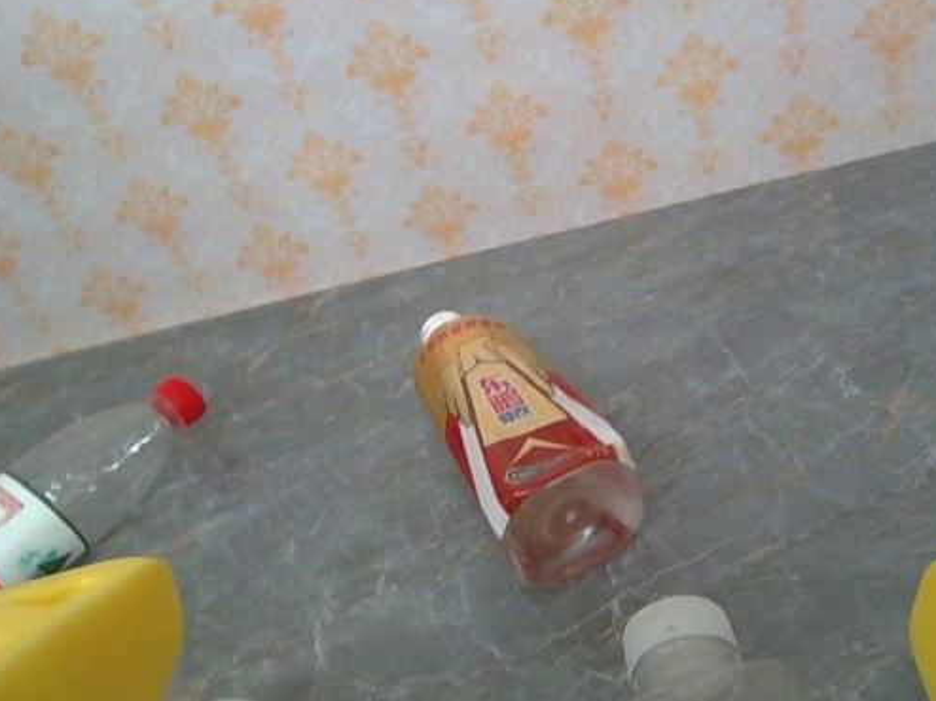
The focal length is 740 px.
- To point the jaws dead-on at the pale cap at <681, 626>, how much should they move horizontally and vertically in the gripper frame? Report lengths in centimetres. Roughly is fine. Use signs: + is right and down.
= (+5, +14)
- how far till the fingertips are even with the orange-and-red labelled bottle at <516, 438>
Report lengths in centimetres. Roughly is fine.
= 20
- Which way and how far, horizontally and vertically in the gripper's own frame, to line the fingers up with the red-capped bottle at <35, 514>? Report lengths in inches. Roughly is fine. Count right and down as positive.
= (-10, +7)
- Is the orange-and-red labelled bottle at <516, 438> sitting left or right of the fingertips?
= left
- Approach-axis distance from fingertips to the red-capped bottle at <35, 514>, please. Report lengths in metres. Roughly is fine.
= 0.23
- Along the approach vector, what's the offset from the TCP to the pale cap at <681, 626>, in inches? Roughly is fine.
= 4
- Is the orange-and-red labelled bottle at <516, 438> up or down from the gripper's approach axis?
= down
